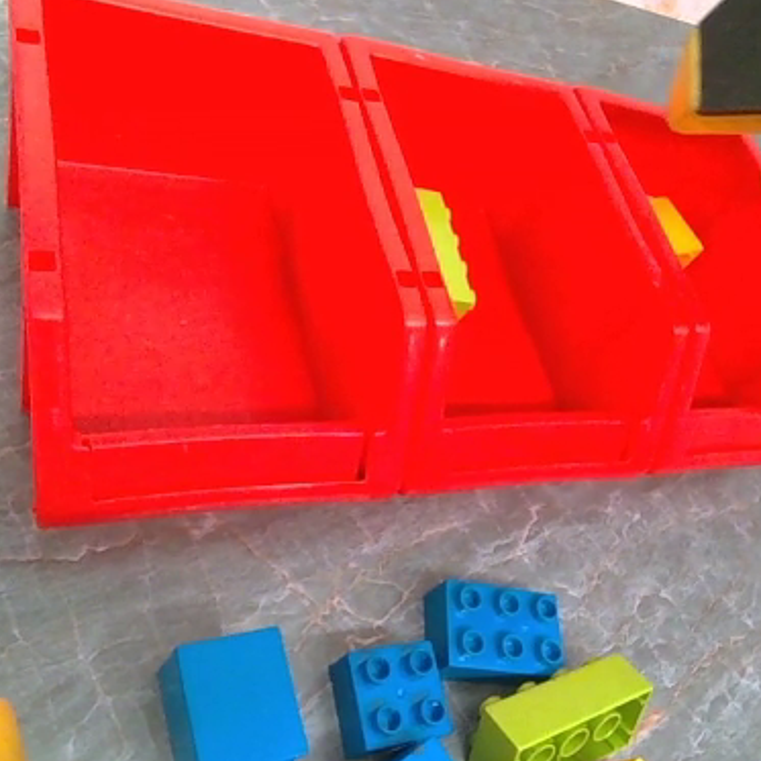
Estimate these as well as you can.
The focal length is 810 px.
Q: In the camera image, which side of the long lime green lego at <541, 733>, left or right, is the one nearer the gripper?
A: Left.
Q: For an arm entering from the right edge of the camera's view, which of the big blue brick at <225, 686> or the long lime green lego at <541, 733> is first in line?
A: The long lime green lego.
